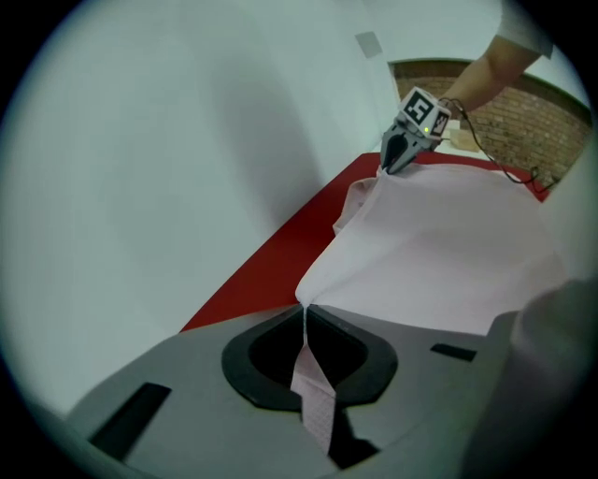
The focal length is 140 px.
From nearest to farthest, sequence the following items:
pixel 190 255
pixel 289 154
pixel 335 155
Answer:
pixel 190 255 < pixel 289 154 < pixel 335 155

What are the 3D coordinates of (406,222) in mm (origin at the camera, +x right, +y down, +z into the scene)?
(165, -23, 191)

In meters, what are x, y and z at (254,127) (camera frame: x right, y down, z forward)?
(-0.086, -0.200, 0.214)

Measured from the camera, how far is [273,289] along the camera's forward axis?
0.608 ft

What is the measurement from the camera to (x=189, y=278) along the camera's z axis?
177 mm

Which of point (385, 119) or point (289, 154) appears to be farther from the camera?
point (385, 119)

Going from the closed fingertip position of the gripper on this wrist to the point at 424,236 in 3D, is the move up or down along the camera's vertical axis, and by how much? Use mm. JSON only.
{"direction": "up", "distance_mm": 54}

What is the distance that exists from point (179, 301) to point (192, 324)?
1.62 inches

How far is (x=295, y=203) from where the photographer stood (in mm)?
328

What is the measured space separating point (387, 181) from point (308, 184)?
192 mm

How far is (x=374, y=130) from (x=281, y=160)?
857mm

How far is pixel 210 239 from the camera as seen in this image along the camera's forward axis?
0.20 m

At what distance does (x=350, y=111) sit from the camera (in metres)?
0.48

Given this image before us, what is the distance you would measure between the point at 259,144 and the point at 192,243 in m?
0.21

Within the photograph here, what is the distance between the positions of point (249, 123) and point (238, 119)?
0.069 ft

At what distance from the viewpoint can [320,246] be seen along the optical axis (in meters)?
0.22

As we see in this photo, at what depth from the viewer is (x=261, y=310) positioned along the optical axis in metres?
0.17

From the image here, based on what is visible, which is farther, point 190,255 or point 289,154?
point 289,154

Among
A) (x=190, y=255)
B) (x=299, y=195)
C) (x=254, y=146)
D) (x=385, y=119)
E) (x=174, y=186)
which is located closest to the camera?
(x=174, y=186)

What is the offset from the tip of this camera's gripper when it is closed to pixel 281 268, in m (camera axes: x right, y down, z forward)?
(-0.038, -0.005, 0.102)

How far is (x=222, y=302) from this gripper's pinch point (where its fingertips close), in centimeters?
15.9

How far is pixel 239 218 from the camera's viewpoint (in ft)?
0.76

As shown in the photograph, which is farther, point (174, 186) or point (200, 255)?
point (200, 255)

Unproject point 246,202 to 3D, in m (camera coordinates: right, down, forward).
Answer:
(-0.098, -0.060, 0.236)

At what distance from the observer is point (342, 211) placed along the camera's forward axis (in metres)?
0.28

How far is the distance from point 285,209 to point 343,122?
444 millimetres

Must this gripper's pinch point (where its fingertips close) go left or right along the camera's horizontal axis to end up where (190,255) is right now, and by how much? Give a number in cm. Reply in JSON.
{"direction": "left", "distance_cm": 17.3}
